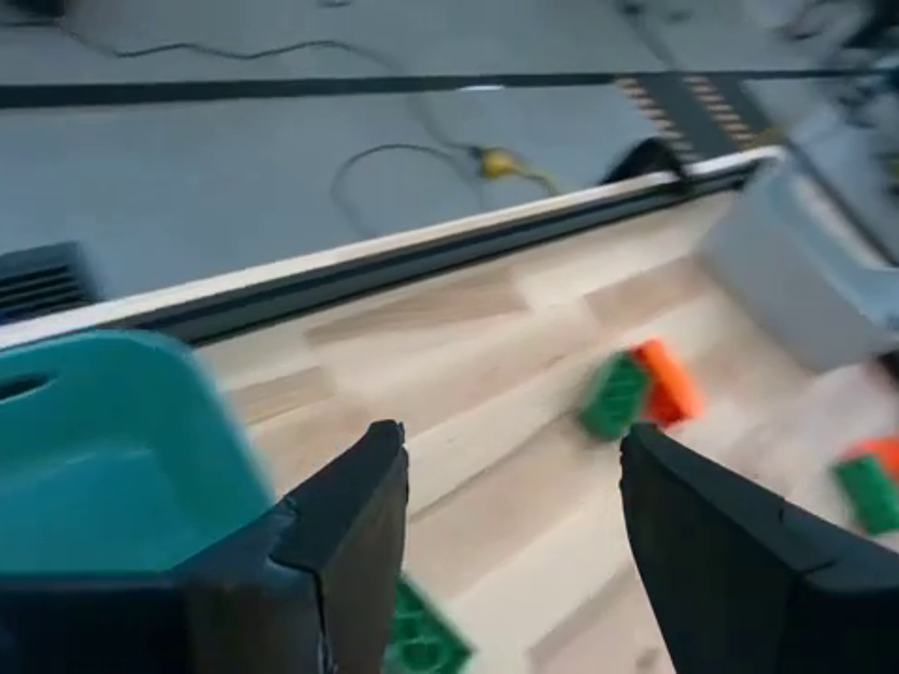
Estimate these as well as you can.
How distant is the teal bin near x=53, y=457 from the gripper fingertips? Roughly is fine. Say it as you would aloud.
Twenty-five centimetres.
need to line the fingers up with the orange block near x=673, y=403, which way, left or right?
Right.
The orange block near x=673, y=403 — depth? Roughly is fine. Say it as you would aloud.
Forty-four centimetres.
